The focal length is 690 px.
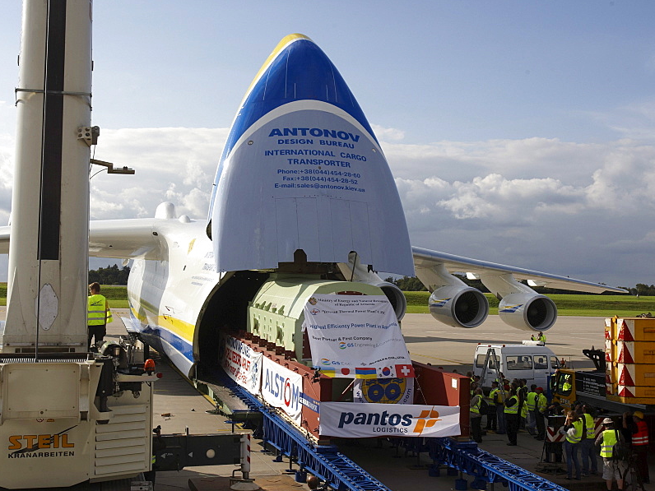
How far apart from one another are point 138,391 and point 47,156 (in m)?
2.69

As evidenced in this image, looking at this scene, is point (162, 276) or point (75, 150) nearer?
point (75, 150)

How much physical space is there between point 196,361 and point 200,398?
1.52 m

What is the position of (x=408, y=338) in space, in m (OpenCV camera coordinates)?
(4.06, 4.68, 35.06)

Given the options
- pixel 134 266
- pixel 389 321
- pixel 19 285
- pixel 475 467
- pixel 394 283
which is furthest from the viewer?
pixel 134 266

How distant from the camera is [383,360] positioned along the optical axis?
36.2 feet

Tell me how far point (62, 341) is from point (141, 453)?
56.9 inches

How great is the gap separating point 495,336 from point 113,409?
109ft

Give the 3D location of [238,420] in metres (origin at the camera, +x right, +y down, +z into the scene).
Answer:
(-1.49, 2.93, 11.52)

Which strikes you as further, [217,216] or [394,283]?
[394,283]

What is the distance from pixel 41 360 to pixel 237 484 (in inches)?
135

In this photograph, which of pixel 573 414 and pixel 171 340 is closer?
pixel 573 414

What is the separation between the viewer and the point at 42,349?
7099 mm

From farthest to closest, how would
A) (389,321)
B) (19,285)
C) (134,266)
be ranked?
(134,266) > (389,321) > (19,285)

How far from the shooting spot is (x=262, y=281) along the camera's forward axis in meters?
16.7

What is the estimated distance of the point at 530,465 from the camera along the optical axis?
11.3 metres

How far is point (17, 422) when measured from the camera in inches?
262

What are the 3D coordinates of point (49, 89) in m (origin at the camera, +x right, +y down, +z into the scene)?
(-3.00, -1.69, 7.35)

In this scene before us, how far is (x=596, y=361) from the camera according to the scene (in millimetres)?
14235

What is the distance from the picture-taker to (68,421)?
676 centimetres

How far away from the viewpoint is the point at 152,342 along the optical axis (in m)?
21.4

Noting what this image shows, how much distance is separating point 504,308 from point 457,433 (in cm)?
1166

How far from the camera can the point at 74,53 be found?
7489mm
